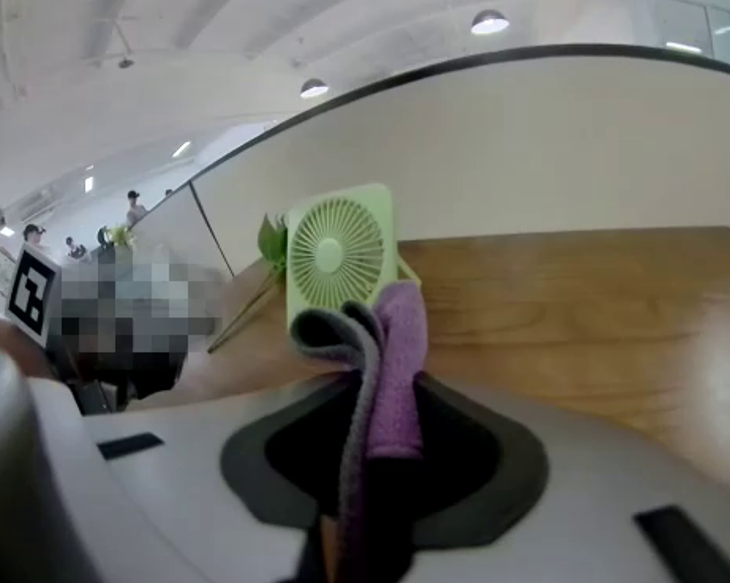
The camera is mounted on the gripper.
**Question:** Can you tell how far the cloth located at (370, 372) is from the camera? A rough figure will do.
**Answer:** 10 cm.

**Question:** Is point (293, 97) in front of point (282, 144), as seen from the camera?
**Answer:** No.

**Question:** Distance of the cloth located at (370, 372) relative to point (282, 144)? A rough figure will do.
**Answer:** 48 cm.

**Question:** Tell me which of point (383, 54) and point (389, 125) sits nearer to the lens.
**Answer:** Point (389, 125).

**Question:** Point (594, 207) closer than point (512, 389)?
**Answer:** No.

